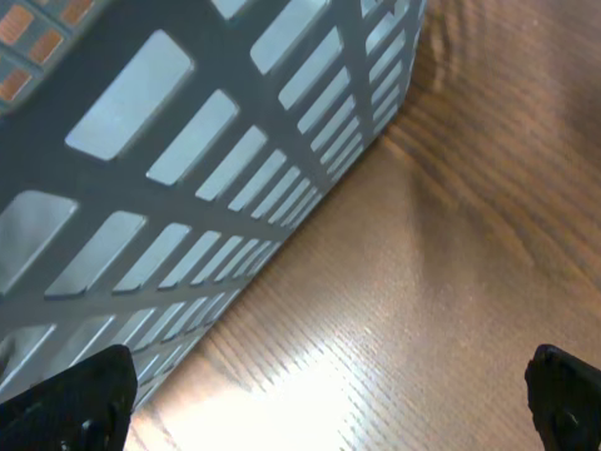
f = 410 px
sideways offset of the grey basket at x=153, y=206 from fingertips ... Left 5.2 centimeters.
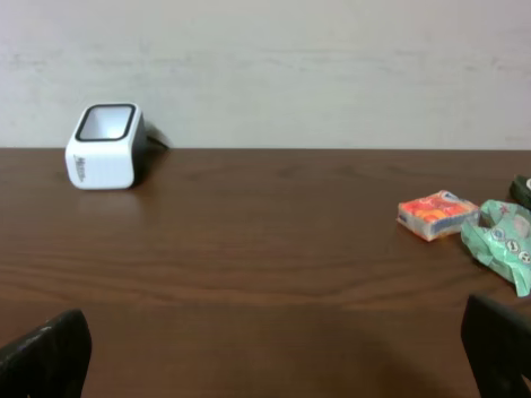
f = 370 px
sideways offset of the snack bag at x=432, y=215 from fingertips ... Right 17.5 centimeters.
